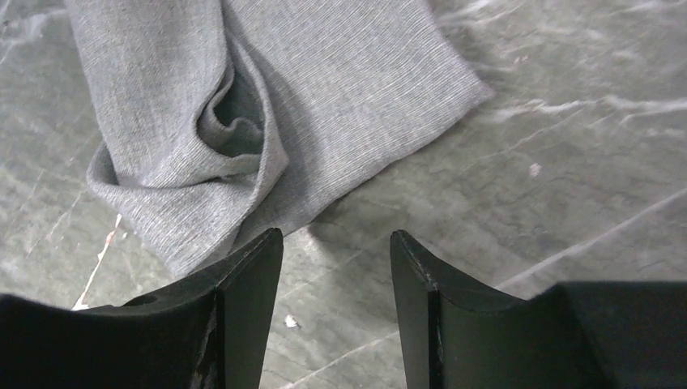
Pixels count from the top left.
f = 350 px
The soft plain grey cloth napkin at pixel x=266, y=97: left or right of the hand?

left

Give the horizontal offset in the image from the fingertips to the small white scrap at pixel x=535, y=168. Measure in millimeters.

right 78 millimeters

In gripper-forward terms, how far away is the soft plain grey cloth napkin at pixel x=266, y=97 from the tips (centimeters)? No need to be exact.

approx. 5 centimeters

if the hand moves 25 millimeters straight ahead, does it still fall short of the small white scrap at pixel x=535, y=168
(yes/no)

no

